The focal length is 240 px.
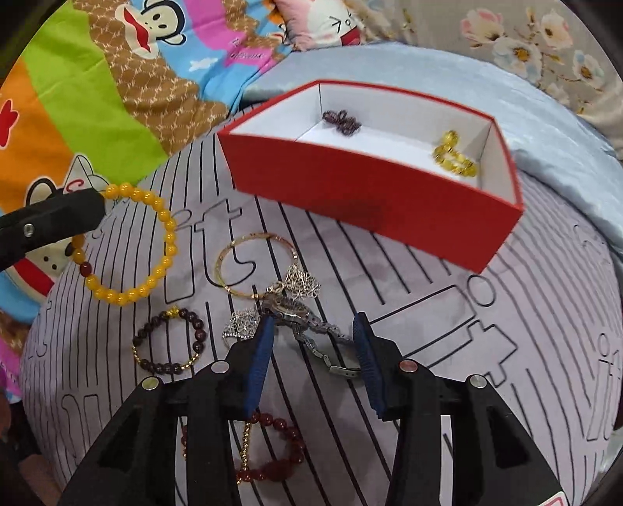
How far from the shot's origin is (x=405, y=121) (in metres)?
0.24

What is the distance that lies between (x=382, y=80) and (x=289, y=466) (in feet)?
1.64

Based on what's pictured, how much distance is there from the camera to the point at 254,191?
20.9cm

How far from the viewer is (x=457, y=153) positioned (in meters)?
0.22

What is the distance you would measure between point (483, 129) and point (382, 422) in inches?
11.75

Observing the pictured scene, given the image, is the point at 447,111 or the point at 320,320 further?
the point at 447,111

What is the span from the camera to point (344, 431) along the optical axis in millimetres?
106

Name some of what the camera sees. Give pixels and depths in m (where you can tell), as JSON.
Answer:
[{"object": "striped grey sheet", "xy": [506, 331], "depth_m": 0.120}, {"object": "silver metal watch", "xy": [314, 327], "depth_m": 0.139}, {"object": "yellow bead bracelet", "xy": [132, 245]}]

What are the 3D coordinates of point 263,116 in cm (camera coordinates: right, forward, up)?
(-4.9, 20.7, 14.6)

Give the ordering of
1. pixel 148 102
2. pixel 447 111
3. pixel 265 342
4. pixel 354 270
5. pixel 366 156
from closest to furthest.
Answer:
pixel 265 342 < pixel 366 156 < pixel 354 270 < pixel 447 111 < pixel 148 102

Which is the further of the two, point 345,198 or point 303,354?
point 345,198

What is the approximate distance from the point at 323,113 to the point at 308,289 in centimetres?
25.9

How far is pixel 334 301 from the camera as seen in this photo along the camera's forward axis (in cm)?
14.9

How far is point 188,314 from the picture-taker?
0.15m

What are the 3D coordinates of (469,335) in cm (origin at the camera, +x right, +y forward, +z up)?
(9.9, 12.4, -4.6)

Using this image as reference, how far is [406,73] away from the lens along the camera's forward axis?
359 mm

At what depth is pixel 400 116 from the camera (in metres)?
0.24

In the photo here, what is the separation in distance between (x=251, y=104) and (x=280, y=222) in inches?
13.58
